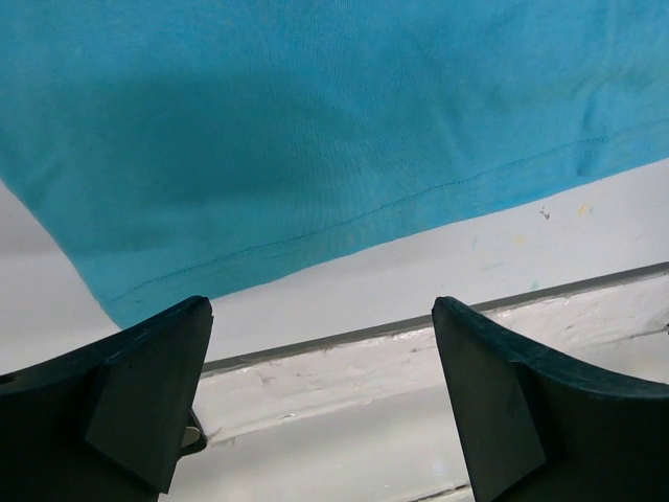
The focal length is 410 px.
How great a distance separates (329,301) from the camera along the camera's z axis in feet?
0.723

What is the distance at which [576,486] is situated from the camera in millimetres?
66

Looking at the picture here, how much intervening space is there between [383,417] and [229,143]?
0.947 feet

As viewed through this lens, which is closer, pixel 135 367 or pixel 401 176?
pixel 135 367

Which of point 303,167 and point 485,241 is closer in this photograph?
point 303,167

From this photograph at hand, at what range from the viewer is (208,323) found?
14.6 centimetres

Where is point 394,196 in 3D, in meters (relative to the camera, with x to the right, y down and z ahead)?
(0.025, -0.026, 0.178)

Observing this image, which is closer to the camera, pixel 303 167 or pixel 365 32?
pixel 365 32

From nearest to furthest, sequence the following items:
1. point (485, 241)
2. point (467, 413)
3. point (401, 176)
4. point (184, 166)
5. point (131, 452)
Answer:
point (131, 452), point (467, 413), point (184, 166), point (401, 176), point (485, 241)

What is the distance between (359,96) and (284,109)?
0.026 meters

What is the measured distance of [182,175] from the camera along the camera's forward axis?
14.7 centimetres

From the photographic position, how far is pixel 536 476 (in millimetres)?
74

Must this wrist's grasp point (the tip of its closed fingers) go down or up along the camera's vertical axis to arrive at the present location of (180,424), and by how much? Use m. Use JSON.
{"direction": "down", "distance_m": 0.033}

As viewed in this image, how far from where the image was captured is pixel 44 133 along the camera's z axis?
124 mm

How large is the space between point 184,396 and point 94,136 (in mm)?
87

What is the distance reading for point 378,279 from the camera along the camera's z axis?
219 mm

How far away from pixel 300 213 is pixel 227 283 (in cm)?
4.9

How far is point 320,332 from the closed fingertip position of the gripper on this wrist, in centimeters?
9.3

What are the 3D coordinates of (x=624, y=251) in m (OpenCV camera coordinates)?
(0.190, -0.004, 0.268)

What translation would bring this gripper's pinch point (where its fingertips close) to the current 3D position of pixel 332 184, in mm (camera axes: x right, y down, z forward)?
(4, -45, 17)

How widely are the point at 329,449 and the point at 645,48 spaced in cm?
36.1

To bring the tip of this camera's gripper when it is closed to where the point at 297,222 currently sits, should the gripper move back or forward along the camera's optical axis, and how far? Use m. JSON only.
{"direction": "forward", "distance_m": 0.025}

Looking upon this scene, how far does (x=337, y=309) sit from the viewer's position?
227 mm

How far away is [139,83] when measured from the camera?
122 millimetres

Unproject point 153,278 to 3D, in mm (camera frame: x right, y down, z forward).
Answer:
(-78, 9, 173)

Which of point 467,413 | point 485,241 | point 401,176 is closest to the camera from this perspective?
point 467,413

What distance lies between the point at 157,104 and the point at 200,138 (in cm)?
1.7
